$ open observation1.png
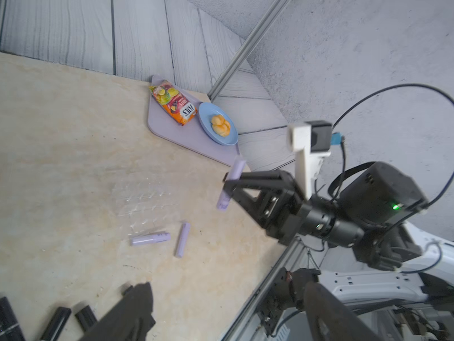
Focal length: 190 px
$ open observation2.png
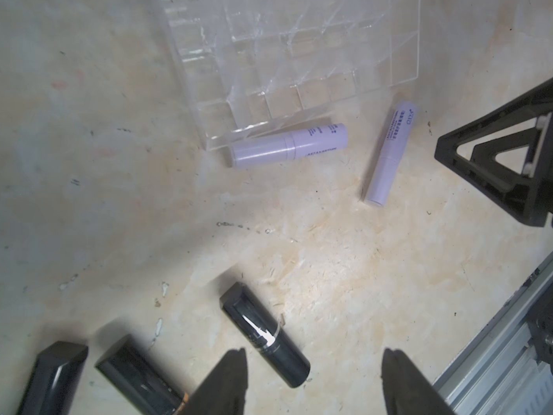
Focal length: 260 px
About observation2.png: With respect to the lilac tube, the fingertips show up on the left side of the frame.
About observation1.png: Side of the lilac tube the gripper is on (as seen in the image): right
